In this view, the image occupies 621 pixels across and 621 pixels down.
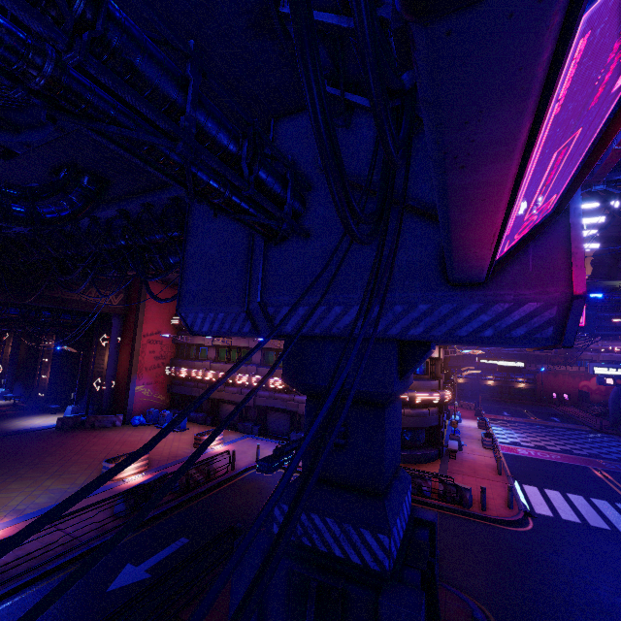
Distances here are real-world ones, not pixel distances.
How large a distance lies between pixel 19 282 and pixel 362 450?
2397cm

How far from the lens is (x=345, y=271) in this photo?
6.34m

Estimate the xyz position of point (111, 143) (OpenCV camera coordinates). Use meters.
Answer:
(-2.51, -2.11, 3.91)

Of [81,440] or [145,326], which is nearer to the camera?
[81,440]

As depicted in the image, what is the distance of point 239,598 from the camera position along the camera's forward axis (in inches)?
267

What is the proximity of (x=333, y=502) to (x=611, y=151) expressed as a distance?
7.48 m

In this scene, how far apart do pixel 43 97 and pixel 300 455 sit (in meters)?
4.44

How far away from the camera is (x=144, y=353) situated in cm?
2752

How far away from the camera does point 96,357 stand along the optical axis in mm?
27812

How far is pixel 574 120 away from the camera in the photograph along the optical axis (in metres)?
2.29

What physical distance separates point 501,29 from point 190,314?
10250mm

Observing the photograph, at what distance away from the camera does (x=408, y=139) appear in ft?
15.1

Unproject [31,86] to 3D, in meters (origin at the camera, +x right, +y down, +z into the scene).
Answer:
(-2.70, -2.16, 3.00)

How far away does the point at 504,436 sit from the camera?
3003 centimetres

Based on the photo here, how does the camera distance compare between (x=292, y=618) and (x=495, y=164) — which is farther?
(x=292, y=618)

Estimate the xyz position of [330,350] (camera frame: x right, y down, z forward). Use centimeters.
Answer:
(46, 93, 720)

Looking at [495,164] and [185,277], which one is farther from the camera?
[185,277]

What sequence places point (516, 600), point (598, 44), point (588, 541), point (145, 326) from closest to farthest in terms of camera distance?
point (598, 44), point (516, 600), point (588, 541), point (145, 326)

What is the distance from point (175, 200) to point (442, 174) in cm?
1130

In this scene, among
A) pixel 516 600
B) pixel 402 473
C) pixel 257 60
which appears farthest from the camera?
pixel 516 600

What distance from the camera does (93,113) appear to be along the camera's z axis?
339 cm

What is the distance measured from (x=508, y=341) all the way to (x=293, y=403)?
2002cm

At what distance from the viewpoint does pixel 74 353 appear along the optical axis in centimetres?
3036
